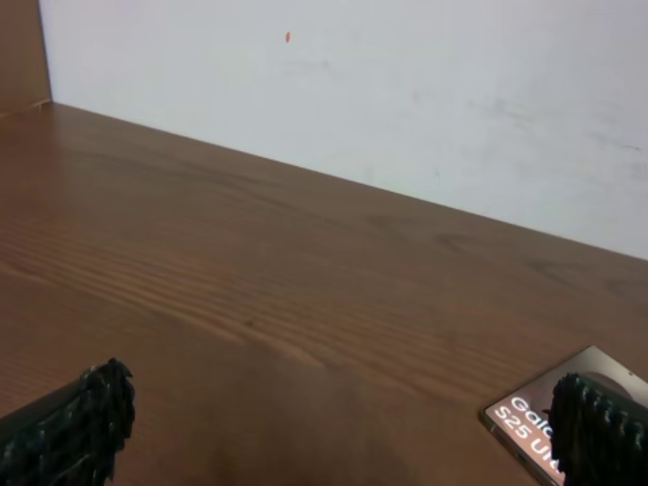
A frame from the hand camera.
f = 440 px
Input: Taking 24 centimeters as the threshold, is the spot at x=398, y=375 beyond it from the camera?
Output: Yes.
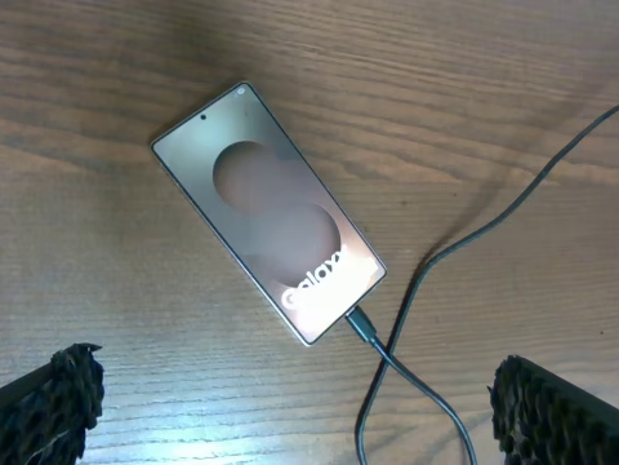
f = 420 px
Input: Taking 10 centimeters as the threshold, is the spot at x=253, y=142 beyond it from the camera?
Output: Yes.
